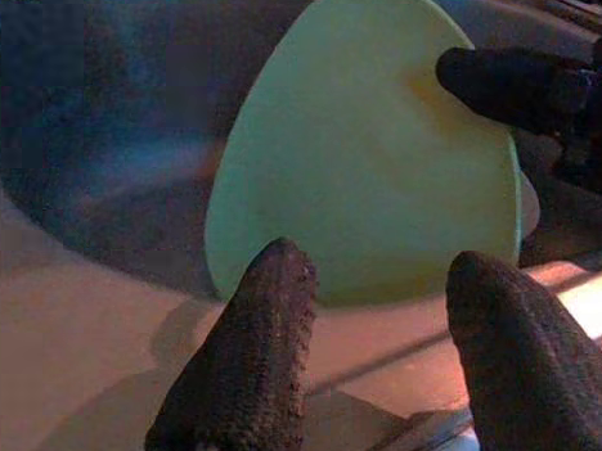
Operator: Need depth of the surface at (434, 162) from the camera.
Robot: Approx. 24.2 cm.
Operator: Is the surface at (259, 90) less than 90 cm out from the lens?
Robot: Yes.
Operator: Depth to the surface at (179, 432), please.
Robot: Approx. 6.1 cm.
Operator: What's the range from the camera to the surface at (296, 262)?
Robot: Approx. 9.2 cm.
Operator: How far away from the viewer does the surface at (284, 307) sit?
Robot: Approx. 7.8 cm.
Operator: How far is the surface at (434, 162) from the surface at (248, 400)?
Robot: Approx. 19.9 cm.
